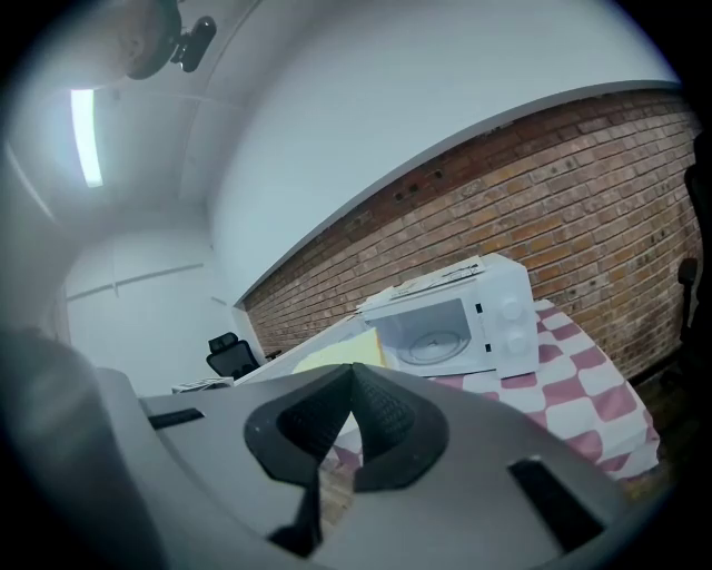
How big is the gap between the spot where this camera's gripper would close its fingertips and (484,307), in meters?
0.328

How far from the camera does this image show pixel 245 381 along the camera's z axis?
0.261 metres

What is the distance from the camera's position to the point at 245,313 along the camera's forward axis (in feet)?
6.768

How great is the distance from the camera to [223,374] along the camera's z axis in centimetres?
132.1

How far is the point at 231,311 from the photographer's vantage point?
1954mm

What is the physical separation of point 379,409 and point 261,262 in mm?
1378

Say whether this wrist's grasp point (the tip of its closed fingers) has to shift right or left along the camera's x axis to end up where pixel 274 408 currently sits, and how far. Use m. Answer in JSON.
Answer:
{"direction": "left", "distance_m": 0.025}

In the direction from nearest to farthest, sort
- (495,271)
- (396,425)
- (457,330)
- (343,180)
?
(396,425)
(495,271)
(457,330)
(343,180)

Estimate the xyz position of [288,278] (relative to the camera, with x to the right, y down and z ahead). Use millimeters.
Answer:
(-541, -16, 1288)

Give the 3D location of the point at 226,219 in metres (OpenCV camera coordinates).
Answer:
(-1.420, -0.667, 1.511)

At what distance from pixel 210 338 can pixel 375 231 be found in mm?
2347

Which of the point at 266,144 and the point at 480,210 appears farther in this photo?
the point at 266,144

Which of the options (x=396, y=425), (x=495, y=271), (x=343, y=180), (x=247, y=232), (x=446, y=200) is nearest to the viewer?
(x=396, y=425)

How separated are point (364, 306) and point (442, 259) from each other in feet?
1.319

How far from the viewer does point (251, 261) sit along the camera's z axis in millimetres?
1309

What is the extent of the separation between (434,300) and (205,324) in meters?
2.538

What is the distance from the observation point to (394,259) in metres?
0.781

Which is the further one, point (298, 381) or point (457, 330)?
point (457, 330)

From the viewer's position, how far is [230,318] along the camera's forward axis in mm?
1953

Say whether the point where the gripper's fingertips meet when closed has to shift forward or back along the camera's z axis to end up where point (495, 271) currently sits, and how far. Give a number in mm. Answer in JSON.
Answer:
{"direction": "forward", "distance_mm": 175}

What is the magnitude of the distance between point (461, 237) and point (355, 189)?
1.559 feet

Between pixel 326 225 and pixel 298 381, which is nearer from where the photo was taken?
pixel 298 381

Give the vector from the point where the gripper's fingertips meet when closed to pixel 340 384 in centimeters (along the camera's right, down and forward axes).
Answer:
(-0.2, 0.8, -1.7)

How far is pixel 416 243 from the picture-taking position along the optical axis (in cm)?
70.5

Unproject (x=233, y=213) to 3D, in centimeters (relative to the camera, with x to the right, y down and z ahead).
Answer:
(-121.8, -66.9, 137.8)

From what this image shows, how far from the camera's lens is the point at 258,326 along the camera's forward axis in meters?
1.928

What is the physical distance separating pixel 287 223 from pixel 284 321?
0.954 meters
